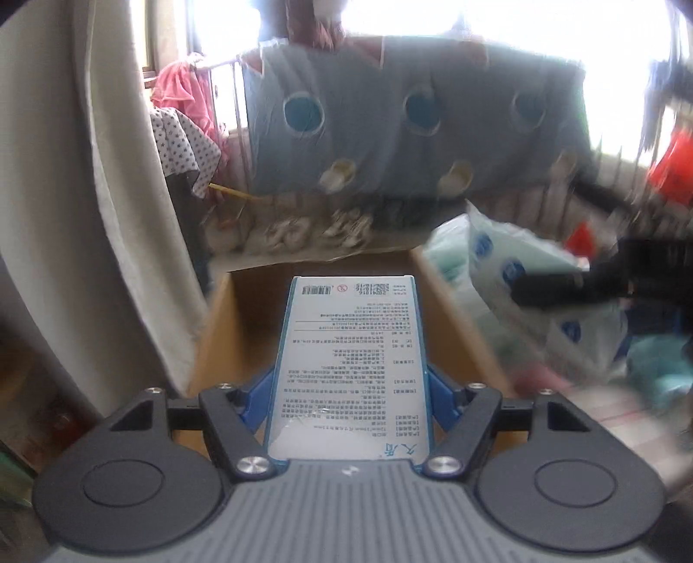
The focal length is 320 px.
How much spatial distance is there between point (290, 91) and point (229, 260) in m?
0.908

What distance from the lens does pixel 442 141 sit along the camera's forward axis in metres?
1.382

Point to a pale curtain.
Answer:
(108,216)

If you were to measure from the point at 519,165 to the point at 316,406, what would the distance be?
168.7 cm

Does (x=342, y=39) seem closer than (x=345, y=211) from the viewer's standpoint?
Yes

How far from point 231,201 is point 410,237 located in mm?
1006

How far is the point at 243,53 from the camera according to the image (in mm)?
1247

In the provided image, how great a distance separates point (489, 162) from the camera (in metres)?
1.391

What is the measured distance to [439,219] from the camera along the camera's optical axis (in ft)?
5.466

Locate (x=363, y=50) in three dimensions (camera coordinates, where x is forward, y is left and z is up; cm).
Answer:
(119.7, -8.5, 116.6)

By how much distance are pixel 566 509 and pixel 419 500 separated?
30mm

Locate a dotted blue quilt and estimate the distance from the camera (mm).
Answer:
(412, 116), 1343 mm

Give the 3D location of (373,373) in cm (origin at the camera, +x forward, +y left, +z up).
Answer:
(12.2, -1.1, -2.9)

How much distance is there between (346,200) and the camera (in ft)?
5.485

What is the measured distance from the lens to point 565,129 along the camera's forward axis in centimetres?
121.3

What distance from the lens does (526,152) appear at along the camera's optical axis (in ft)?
4.337

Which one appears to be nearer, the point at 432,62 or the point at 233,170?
the point at 432,62

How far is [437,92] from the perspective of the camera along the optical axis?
1256 millimetres

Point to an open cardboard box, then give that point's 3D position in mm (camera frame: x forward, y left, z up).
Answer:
[243,320], at (476, 156, -36)
